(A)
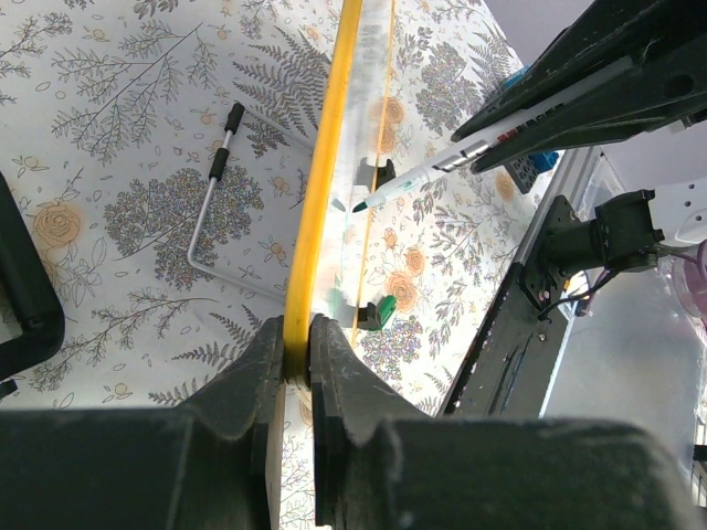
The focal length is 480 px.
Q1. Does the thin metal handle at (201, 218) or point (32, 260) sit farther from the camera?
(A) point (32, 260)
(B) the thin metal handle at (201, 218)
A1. B

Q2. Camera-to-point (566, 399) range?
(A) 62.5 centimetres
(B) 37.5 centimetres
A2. A

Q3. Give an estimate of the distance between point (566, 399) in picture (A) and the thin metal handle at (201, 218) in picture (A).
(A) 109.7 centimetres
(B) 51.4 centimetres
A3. B

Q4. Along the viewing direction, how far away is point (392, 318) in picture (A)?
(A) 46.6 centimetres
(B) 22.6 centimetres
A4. A

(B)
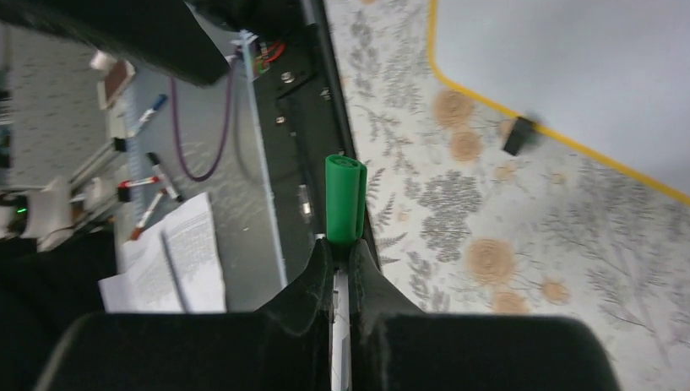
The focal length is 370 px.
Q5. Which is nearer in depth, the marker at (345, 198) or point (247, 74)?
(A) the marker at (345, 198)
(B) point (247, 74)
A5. A

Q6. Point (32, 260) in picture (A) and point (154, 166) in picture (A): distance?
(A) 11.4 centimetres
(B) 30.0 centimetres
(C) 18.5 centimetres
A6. A

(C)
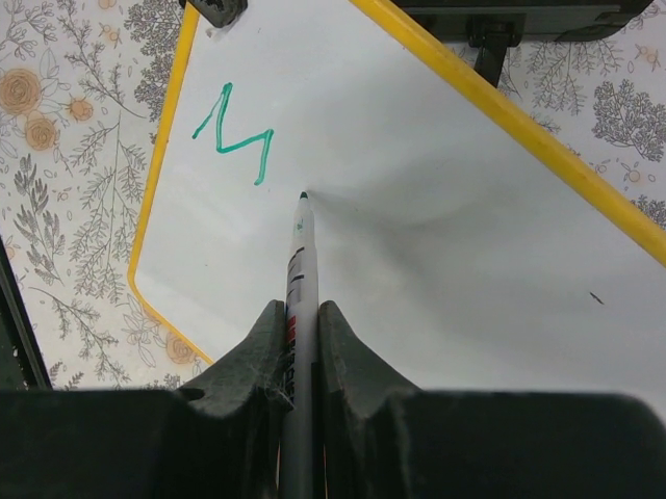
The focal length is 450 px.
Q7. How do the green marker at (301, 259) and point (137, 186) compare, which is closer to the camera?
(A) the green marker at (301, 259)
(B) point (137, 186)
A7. A

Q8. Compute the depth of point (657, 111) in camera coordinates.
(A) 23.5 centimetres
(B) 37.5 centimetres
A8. B

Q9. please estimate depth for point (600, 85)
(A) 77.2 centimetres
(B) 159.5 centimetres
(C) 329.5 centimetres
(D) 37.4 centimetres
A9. D

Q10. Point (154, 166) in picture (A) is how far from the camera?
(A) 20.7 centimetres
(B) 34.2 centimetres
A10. B

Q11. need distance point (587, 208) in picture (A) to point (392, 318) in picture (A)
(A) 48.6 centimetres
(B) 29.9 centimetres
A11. A

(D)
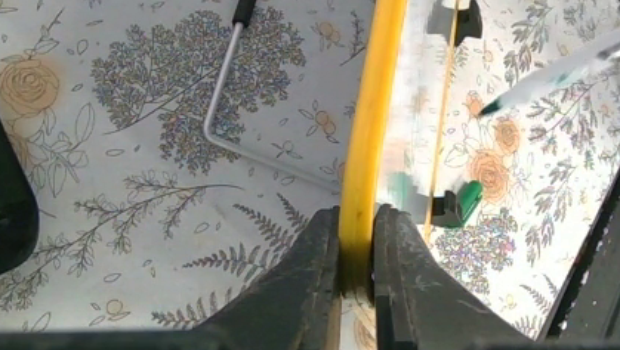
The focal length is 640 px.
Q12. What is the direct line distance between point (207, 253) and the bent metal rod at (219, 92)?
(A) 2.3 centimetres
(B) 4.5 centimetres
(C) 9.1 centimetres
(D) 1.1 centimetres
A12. C

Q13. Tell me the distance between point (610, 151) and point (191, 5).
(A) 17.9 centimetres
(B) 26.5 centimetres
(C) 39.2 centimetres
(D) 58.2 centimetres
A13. C

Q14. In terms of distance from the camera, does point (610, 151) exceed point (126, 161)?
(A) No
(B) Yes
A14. B

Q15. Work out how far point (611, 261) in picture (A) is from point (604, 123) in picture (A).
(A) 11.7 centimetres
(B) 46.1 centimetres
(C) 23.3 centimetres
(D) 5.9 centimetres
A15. B

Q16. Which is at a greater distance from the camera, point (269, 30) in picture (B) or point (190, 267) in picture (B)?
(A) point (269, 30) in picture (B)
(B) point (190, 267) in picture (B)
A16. B

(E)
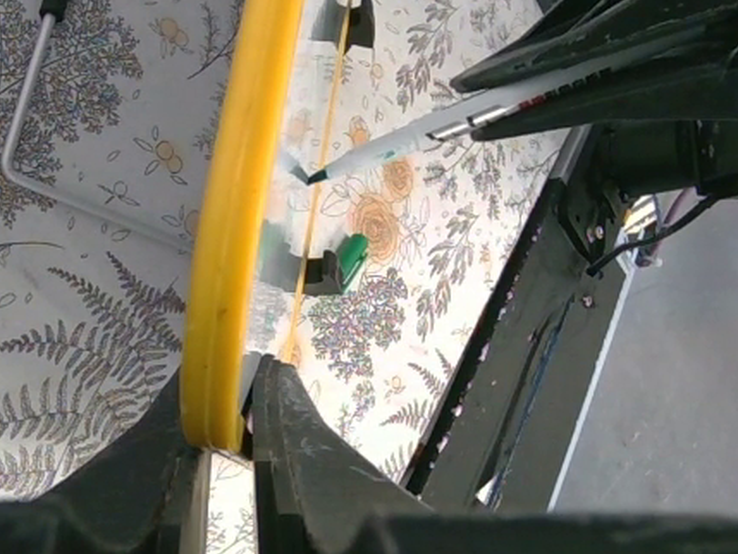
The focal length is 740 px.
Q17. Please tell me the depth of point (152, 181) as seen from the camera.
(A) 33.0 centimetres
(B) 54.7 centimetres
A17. A

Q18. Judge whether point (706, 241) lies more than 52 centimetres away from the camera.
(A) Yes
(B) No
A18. A

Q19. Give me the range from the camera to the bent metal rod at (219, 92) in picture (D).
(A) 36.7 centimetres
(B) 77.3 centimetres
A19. A

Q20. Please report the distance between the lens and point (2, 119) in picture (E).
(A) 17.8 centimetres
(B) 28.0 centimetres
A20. B

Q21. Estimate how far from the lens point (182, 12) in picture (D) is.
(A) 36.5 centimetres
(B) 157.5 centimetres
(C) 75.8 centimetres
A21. A

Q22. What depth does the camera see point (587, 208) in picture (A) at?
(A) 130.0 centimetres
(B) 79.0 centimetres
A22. B

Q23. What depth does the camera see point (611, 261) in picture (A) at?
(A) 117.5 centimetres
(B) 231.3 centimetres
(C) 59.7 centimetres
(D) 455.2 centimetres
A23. C

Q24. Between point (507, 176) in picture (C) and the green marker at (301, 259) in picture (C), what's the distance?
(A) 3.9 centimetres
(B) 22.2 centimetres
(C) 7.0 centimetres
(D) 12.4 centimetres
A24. C

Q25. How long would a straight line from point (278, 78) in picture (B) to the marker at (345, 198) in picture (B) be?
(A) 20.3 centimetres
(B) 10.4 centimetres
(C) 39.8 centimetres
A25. C

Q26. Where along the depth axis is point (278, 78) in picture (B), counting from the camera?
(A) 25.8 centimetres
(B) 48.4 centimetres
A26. B

